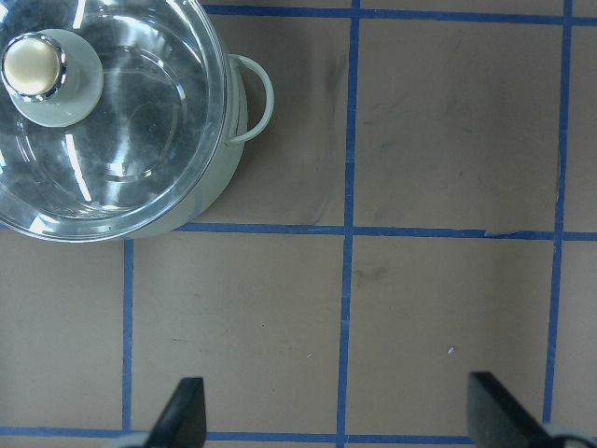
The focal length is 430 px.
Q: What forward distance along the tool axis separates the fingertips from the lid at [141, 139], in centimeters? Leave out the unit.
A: 22.7
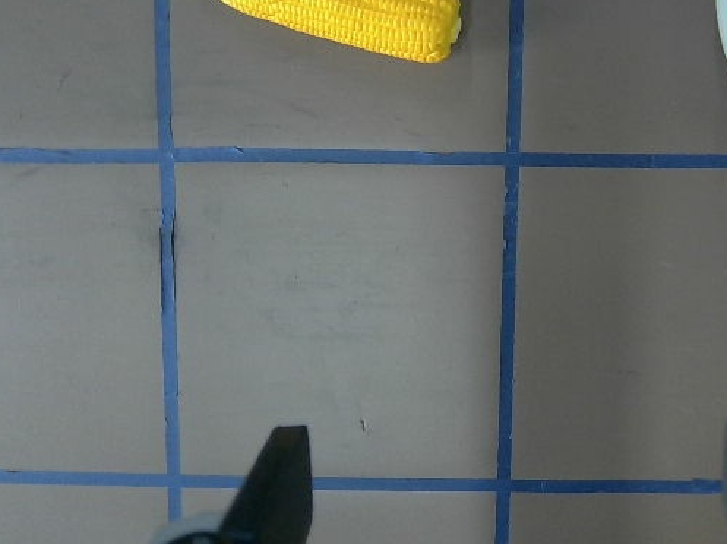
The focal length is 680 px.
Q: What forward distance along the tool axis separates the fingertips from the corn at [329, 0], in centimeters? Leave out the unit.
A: 26.9
